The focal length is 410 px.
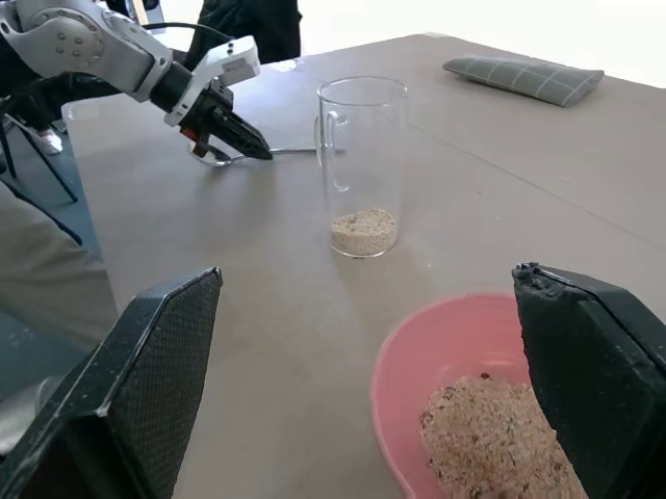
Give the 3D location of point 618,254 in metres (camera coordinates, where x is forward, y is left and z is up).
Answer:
(0.327, -0.233, -0.003)

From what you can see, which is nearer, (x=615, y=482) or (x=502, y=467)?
(x=615, y=482)

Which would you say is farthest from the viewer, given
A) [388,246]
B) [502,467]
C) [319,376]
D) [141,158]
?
[141,158]

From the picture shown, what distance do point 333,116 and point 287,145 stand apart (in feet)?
0.807

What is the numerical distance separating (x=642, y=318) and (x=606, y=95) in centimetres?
66.7

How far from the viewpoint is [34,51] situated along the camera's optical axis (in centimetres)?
34.3

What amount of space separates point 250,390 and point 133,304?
0.194m

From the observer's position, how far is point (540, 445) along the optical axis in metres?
0.207

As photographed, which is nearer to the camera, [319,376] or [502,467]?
[502,467]

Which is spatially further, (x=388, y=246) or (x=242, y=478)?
(x=388, y=246)

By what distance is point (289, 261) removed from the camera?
34.7 centimetres

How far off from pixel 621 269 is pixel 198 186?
401 millimetres

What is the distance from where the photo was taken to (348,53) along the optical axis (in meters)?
0.854

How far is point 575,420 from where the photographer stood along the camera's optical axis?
0.242ft

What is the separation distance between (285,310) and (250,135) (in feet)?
0.777

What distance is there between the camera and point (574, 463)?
0.075 m

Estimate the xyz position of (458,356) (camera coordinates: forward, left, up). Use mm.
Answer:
(238, -75, -61)

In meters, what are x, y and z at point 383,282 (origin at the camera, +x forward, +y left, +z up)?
(0.321, -0.043, -0.025)

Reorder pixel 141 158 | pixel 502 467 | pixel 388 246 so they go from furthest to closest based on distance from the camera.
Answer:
pixel 141 158 → pixel 388 246 → pixel 502 467

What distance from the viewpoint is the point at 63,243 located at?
0.754 meters

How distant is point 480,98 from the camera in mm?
612

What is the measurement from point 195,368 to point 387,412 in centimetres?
13.1

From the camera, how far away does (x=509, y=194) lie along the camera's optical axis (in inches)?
16.03
